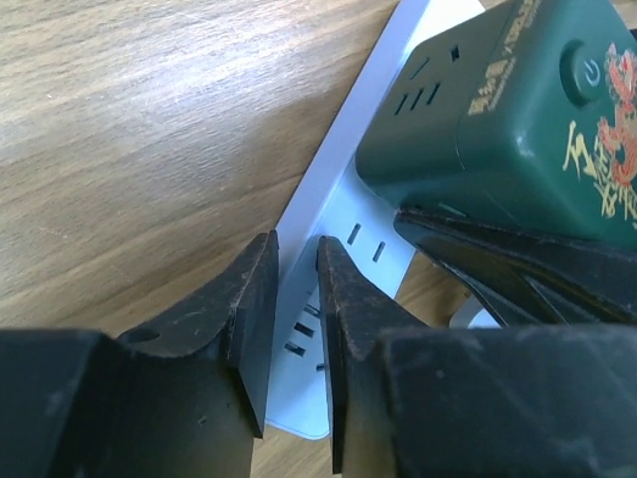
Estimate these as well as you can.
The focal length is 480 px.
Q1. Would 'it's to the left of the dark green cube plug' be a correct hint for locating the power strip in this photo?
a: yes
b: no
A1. a: yes

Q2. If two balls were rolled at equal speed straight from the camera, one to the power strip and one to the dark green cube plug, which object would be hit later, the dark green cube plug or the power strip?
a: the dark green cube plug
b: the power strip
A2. b: the power strip

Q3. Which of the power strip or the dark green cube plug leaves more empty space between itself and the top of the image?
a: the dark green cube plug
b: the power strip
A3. b: the power strip

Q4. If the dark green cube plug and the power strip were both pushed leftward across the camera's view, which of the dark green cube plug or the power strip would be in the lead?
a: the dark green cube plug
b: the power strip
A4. b: the power strip

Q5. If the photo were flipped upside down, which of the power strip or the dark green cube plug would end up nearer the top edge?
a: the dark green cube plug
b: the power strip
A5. b: the power strip

